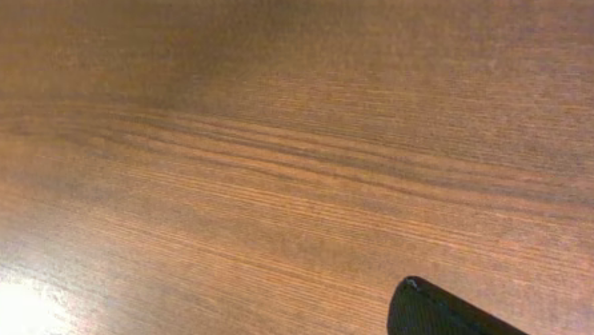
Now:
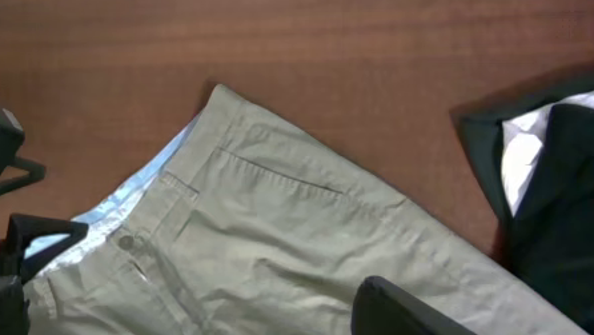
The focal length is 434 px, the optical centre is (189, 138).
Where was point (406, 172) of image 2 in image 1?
[588, 6]
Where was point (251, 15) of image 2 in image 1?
out of view
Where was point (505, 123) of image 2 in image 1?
out of view
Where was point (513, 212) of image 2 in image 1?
out of view
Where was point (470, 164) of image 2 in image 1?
out of view
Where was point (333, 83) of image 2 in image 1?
out of view
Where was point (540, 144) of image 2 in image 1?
out of view
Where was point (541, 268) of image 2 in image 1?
out of view
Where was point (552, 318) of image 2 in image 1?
out of view
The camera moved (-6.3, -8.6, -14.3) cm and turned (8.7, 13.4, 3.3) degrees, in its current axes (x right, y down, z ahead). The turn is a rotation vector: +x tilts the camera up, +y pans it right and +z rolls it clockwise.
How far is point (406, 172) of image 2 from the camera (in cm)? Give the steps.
Same point in image 1: (588, 6)
Lens distortion: small
With the camera's turn undone = (588, 6) rotated by (-8.7, -13.4, -3.3) degrees = (418, 74)
Disparity in y = 74 − 172 = -98 px
Pixels from centre = 74 − 138 = -64 px
Depth = (focal length × move down − pixels from centre × move ahead) / disparity = (434 × (-8.6) − (-64) × (-14.3)) / (-98) = (-3732.4 − 915.2) / (-98) = -4647.6 / (-98) = 47.4 cm
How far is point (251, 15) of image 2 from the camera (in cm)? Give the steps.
Same point in image 1: out of view, so can't triangulate
Depth ≈ 57.6 cm
